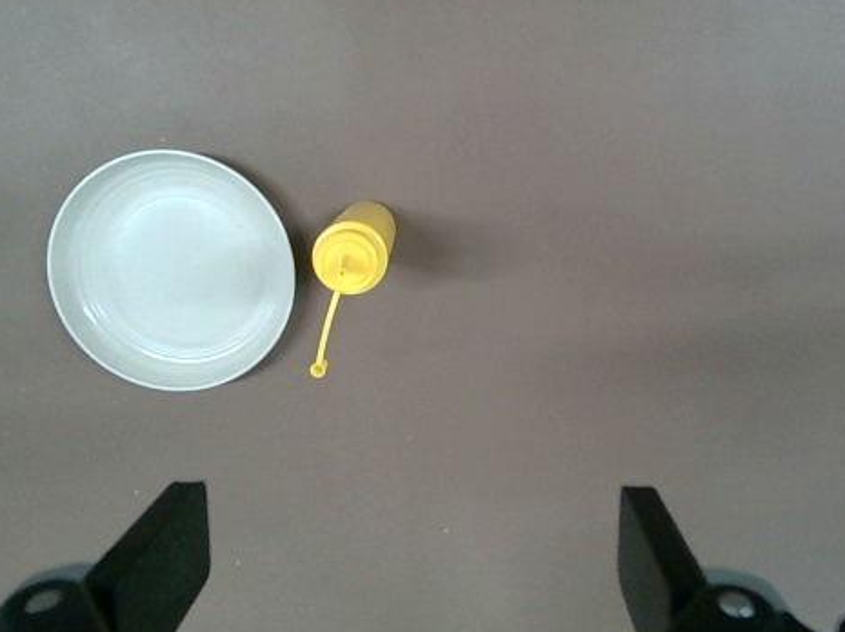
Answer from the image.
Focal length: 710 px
Own-frame vertical end effector shift toward the yellow bottle located at (355,247): up
range to the yellow bottle located at (355,247) (inches): 17.2
L/R of the yellow bottle located at (355,247) w.r.t. gripper: left
